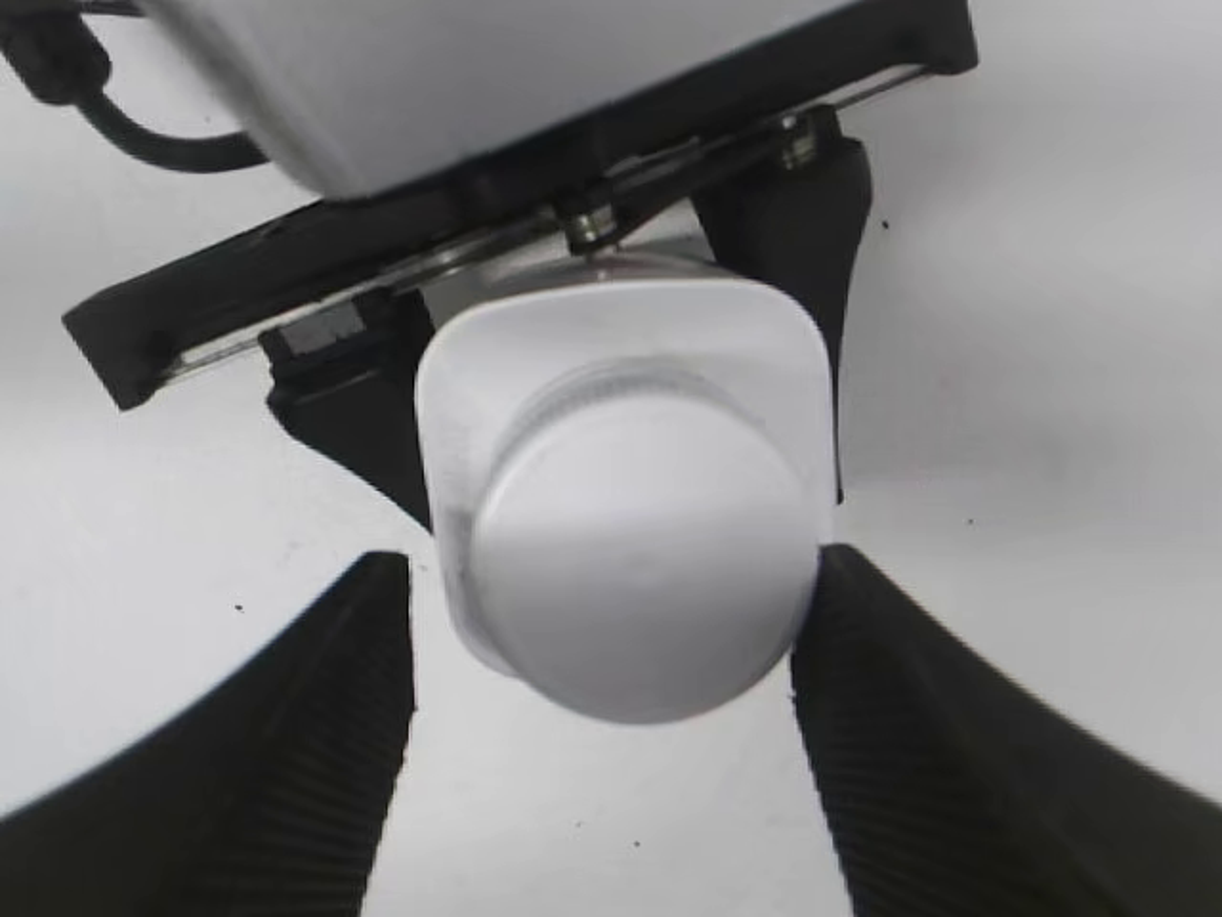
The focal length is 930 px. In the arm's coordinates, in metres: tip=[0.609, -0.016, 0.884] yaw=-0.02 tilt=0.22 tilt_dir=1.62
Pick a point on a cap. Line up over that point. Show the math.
Cap: at (638, 575)
Where the gripper would land: (606, 619)
Error right in the picture: about 0.004 m
Error up in the picture: about 0.013 m
Picture right, in the arm's axes = (cos(yaw), sin(yaw)) = (cos(-0.02), sin(-0.02)) = (1.000, -0.020)
Picture up, in the arm's axes = (-sin(yaw), cos(yaw)) = (0.020, 1.000)
Move = error right * picture right + error up * picture up = 0.004 * (1.000, -0.020) + 0.013 * (0.020, 1.000) = (0.004, 0.013) m
Target = tip + move = (0.609, -0.016) + (0.004, 0.013) = (0.613, -0.003) m
Length of the move = sqrt(0.004^2 + 0.013^2) = 0.014 m
Lined up before the move (within 0.02 m)? 0.014 < 0.02, so yes
